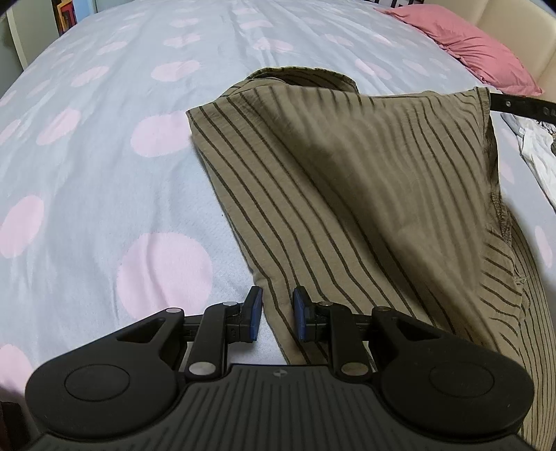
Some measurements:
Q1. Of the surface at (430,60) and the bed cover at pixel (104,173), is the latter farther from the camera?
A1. no

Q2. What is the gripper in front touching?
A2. Its black fingers are at a piece of striped fabric.

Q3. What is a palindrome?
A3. It is a word or phrase that reads the same forwards and backwards.

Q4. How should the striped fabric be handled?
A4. Grip it by an edge and lift gently so it doesn't bunch up or snag.

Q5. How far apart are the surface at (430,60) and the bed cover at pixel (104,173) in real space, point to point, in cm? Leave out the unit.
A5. 78.4

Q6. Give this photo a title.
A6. Handling striped fabric on a bed

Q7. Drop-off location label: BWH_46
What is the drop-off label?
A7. BWH_46

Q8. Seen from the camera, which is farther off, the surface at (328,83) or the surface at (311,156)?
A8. surface at (328,83)

